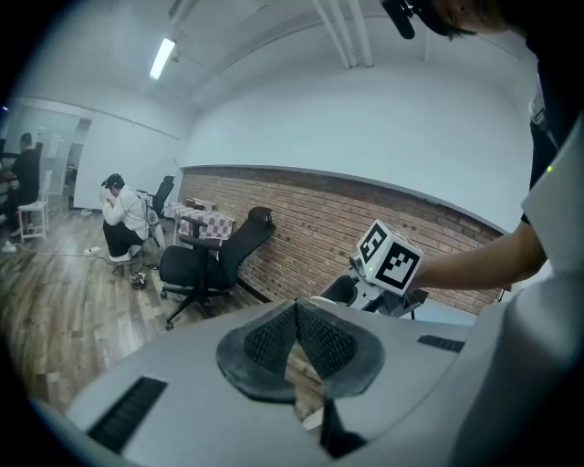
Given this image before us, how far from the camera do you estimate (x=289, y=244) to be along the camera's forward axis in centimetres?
129.6

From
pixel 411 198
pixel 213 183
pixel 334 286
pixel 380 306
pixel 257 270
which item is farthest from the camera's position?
pixel 213 183

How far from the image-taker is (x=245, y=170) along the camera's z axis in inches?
64.97

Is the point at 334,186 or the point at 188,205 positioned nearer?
the point at 334,186

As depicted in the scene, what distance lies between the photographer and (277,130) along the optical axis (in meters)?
1.261

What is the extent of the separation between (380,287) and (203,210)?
1962 mm

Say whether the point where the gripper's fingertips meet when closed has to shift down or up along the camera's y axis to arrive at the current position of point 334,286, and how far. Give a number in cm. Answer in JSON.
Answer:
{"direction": "down", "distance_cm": 6.2}

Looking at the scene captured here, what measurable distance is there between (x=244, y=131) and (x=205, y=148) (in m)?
1.109

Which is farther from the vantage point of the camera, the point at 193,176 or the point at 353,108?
the point at 193,176

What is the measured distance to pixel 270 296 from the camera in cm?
138.7

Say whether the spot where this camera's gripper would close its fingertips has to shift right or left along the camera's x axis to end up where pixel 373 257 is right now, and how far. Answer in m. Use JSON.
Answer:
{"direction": "right", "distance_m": 0.100}

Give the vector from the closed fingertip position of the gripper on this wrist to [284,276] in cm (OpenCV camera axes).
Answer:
(-9.0, 39.5, 120.1)

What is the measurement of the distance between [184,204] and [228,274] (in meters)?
1.273

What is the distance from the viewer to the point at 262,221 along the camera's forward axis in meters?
1.132

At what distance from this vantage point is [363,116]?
33.79 inches

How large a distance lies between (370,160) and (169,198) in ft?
14.047

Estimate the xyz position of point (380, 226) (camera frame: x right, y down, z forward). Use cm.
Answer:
(12.9, -0.7, 18.2)

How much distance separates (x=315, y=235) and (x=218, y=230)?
3.614 feet

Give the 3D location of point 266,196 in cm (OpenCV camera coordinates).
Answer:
(-27.8, -37.5, 145.5)

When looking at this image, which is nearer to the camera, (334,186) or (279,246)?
(334,186)

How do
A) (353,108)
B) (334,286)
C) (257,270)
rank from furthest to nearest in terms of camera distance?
1. (257,270)
2. (353,108)
3. (334,286)

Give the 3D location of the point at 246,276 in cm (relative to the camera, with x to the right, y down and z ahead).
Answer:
(-54.8, 54.8, 156.3)

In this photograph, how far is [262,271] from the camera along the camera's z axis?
1.448 metres

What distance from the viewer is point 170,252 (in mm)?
886

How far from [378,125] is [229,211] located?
187.2 centimetres

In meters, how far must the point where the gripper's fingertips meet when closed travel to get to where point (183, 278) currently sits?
0.966

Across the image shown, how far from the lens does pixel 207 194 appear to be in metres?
2.110
